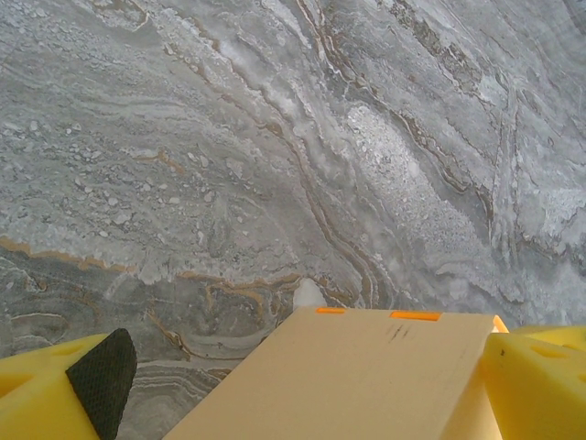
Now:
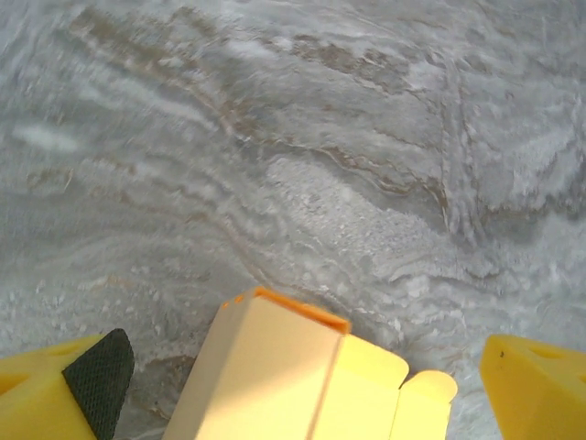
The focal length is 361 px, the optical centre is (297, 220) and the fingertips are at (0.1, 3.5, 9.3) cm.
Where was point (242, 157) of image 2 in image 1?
[328, 87]
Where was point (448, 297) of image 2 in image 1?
[481, 310]
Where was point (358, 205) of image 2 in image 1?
[421, 185]
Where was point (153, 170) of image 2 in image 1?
[238, 57]
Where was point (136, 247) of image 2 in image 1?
[200, 131]
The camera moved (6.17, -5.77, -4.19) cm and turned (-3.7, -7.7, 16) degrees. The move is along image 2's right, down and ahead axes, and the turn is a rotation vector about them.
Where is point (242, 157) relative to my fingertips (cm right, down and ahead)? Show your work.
Same point in image 1: (328, 87)
Lens distortion: small
Without the rotation = (328, 87) rotated by (3.7, 7.7, -16) degrees = (335, 48)
Shift in y = 48 - 157 = -109 px
Pixels from centre = 48 - 220 = -172 px
Depth = (focal length * move down - pixels from centre * move ahead) / shift = (361 * (-5.77) - (-172) * (-4.19)) / (-109) = (-2082.97 - 720.68) / (-109) = -2803.65 / (-109) = 25.7 cm
Right of the camera = (x - centre x) * depth / focal length = (242 - 297) * 25.7 / 361 = -3.9 cm
Down from the camera = (y - centre y) * depth / focal length = (157 - 220) * 25.7 / 361 = -4.5 cm
From the fingertips = (right, down, depth) - fingertips = (-3.9, -4.5, 25.7) - (0.1, 3.5, 9.3) = (-4.0, -8.0, 16.4) cm
If I closed now, would that point be between the fingertips? no
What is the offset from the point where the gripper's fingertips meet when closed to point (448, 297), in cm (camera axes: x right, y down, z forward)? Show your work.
Same point in image 1: (481, 310)
Lens distortion: small
Without the rotation = (481, 310) rotated by (3.7, 7.7, -16) degrees = (561, 227)
Shift in x = 561 - 448 = 113 px
Pixels from centre = 561 - 297 = 264 px
Depth = (focal length * move right - pixels from centre * move ahead) / shift = (361 * 6.17 - 264 * (-4.19)) / 113 = (2227.37 - (-1106.16)) / 113 = 3333.53 / 113 = 29.5 cm
Right of the camera = (x - centre x) * depth / focal length = (448 - 297) * 29.5 / 361 = 12.3 cm
Down from the camera = (y - centre y) * depth / focal length = (297 - 220) * 29.5 / 361 = 6.3 cm
From the fingertips = (right, down, depth) - fingertips = (12.3, 6.3, 29.5) - (0.1, 3.5, 9.3) = (12.2, 2.8, 20.2) cm
If I closed now, would that point be between the fingertips? no
